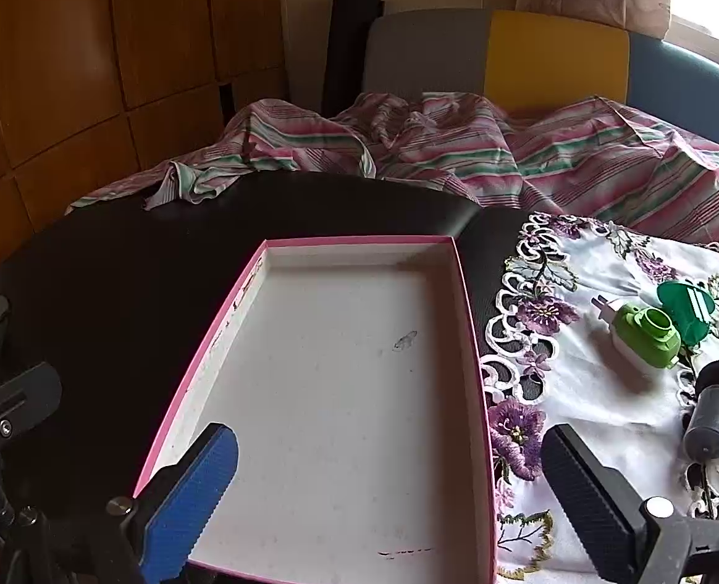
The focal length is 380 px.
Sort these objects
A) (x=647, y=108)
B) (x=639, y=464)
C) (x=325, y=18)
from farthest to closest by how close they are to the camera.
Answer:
(x=325, y=18), (x=647, y=108), (x=639, y=464)

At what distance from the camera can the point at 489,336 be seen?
0.943 ft

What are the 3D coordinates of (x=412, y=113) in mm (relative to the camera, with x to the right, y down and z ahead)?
(115, -411, 795)

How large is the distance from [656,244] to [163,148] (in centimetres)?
126.2

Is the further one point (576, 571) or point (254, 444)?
point (254, 444)

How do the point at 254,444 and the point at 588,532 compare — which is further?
the point at 254,444

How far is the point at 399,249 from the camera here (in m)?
0.363

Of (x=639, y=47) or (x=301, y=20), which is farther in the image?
(x=301, y=20)

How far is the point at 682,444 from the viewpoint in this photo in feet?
0.601

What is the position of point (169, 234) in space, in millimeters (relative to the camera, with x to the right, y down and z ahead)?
(-281, -88, 507)

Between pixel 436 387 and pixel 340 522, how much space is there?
0.112 metres

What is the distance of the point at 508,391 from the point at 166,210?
0.595 meters

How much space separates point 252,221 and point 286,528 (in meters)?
0.410

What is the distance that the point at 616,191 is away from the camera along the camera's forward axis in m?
0.543

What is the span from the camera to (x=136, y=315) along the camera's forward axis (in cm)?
35.7

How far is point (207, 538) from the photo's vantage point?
17.0 centimetres

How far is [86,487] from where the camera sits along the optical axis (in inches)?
7.78

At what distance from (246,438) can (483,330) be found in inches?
7.76

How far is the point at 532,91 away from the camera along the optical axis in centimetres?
79.8

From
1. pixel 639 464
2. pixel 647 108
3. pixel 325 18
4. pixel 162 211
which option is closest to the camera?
pixel 639 464

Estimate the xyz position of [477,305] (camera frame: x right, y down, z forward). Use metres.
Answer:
(0.102, 0.012, 0.318)

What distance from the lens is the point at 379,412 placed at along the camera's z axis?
0.237 metres

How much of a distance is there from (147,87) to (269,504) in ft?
3.881
